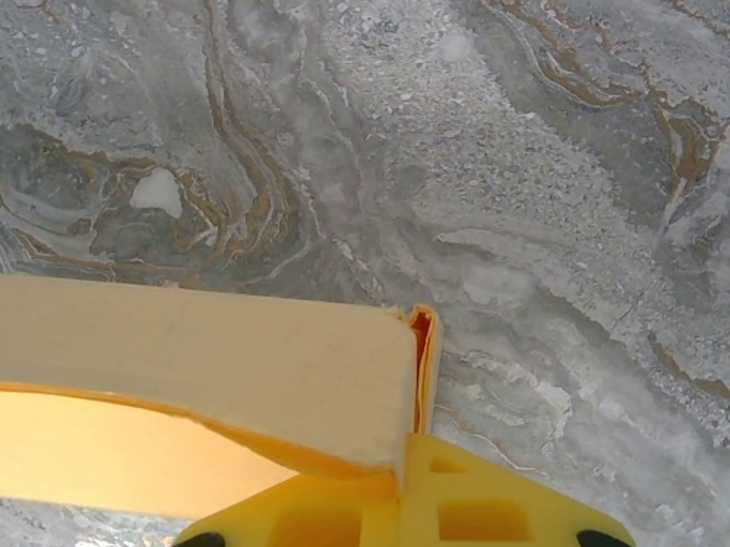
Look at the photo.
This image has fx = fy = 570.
| depth excess of the spot at <642, 345> over the box at <173, 363> | 10 cm. |
| depth at the spot at <195, 280> | 22 cm. |
| depth of the spot at <566, 160> | 20 cm. |
| nearer of the spot at <401, 433> and the spot at <635, 38> | The spot at <401, 433>. |
| depth reading for the spot at <439, 275> | 21 cm. |
| the spot at <550, 76> distance from lens | 21 cm. |
